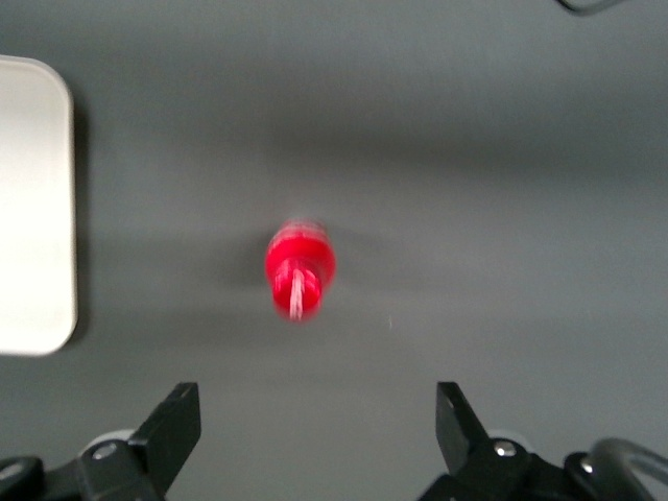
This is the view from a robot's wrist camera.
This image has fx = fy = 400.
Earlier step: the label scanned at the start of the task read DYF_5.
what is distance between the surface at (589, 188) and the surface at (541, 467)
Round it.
About 0.38 metres.
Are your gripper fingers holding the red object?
No, they aren't.
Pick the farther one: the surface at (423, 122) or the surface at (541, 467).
It would be the surface at (423, 122).
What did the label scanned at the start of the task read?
The label read DYF_5.
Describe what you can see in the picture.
A glossy red object stands on a plain grey surface, with part of a white object with rounded corners on the left and two black gripper fingers at the bottom.
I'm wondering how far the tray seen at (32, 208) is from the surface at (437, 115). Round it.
It's about 0.39 metres.
